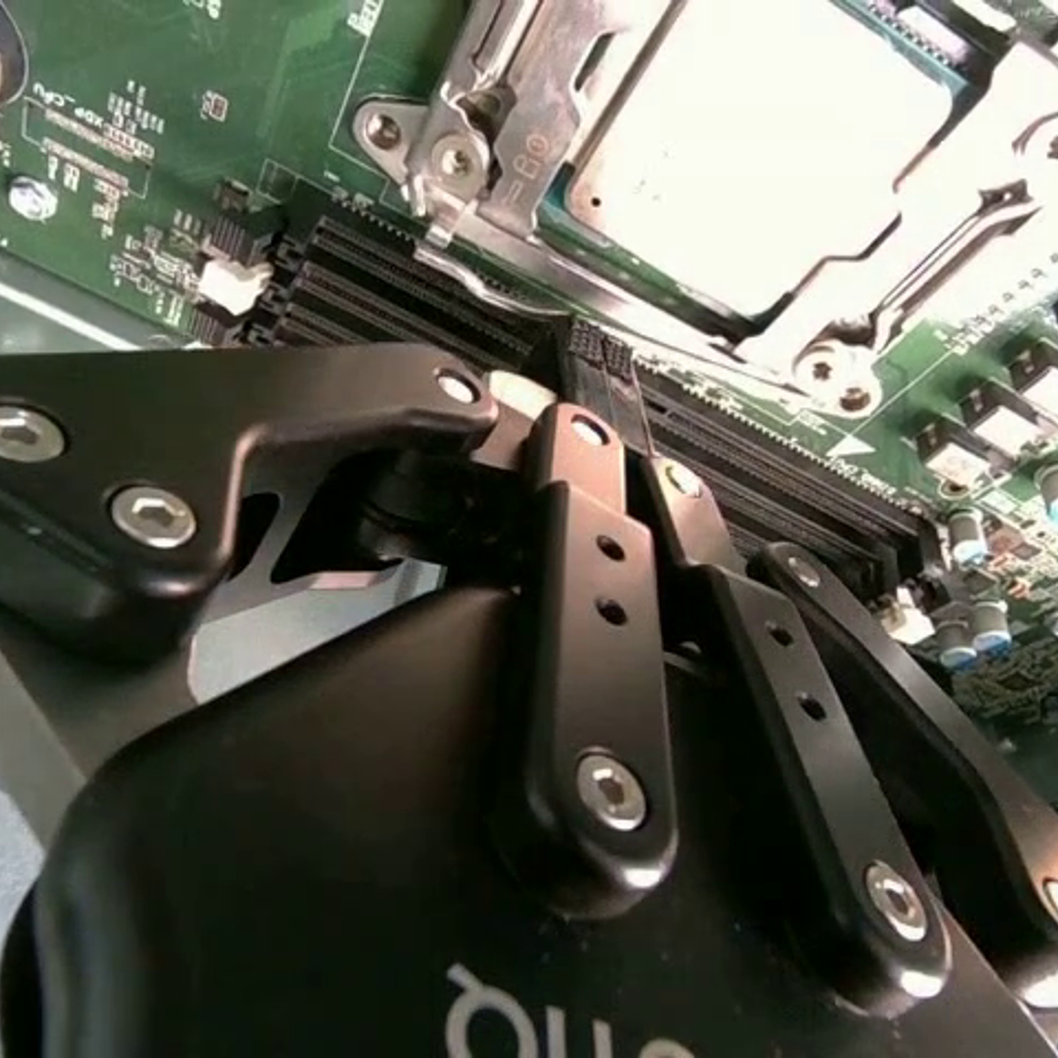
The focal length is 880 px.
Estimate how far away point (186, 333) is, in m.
0.178
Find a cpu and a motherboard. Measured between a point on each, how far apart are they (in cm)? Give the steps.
Cpu: at (761, 133), depth ≈ 12.1 cm
Motherboard: at (190, 113), depth ≈ 14.2 cm
Difference across the image ≈ 8.8 cm
Depth difference = 14.2 - 12.1 = 2.1 cm
Straight-line distance = √(difference across the image² + depth difference²) = √(8.8² + 2.1²) = 9.0 cm
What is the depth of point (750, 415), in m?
0.169
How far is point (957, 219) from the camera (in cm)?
12.8
